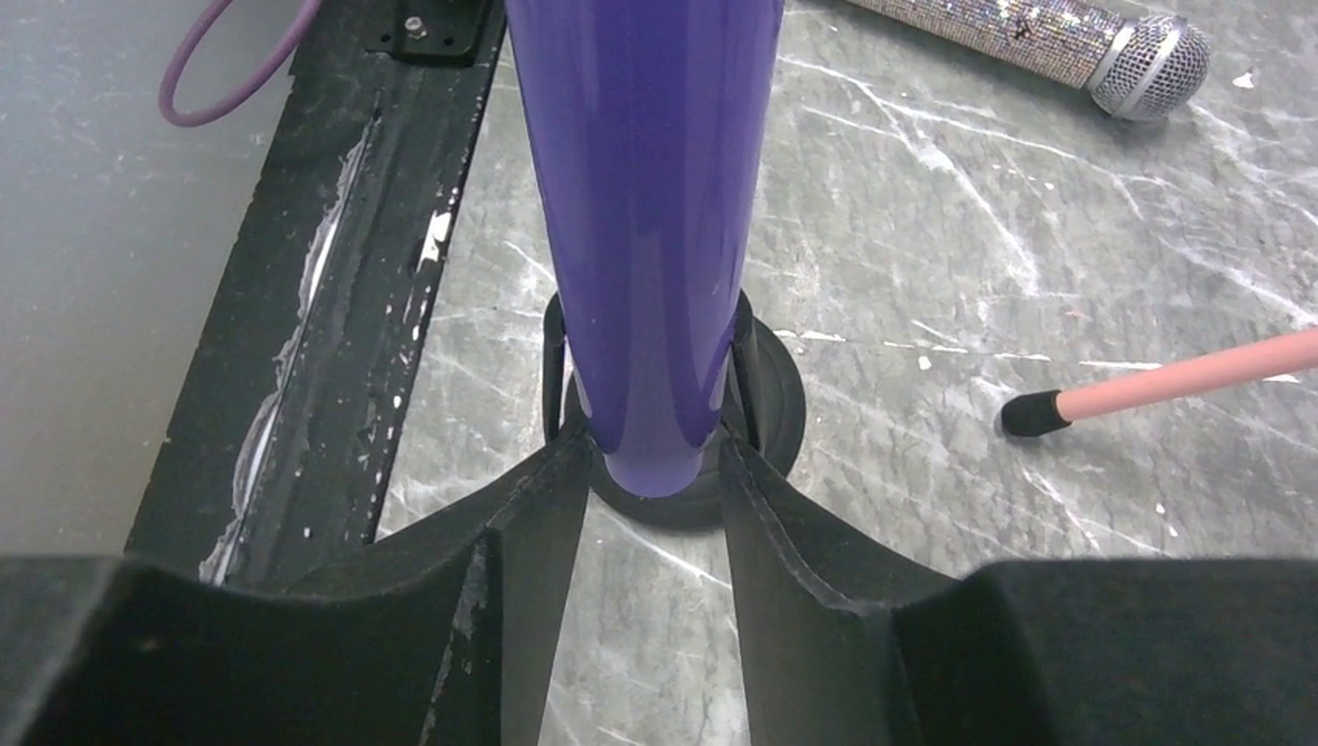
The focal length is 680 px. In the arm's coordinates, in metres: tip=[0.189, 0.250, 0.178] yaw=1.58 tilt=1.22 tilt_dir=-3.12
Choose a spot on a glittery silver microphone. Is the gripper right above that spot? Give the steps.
Glittery silver microphone: at (1136, 61)
Spot straight below the gripper: (645, 454)
Offset right in the picture ≈ 0.233 m
Offset up in the picture ≈ 0.228 m
Picture right, in the arm's axes = (cos(yaw), sin(yaw)) = (cos(1.58), sin(1.58)) = (-0.009, 1.000)
Picture up, in the arm's axes = (-sin(yaw), cos(yaw)) = (-1.000, -0.009)
Move = offset right · picture right + offset up · picture up = 0.233 · (-0.009, 1.000) + 0.228 · (-1.000, -0.009) = (-0.230, 0.231) m
Goal = tip + move = (0.189, 0.250) + (-0.230, 0.231) = (-0.041, 0.481) m
Length of the move = √((-0.230)² + 0.231²) = 0.326 m
Lined up (within 0.02 m)? 0.326 ≥ 0.02, so no
